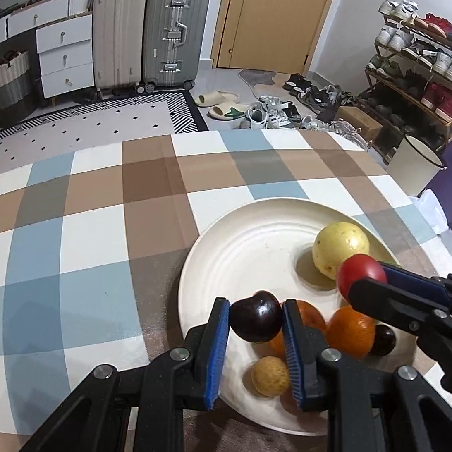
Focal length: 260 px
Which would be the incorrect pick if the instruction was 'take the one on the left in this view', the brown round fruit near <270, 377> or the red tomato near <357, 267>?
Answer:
the red tomato
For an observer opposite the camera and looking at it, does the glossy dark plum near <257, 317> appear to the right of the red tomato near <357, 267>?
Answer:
yes
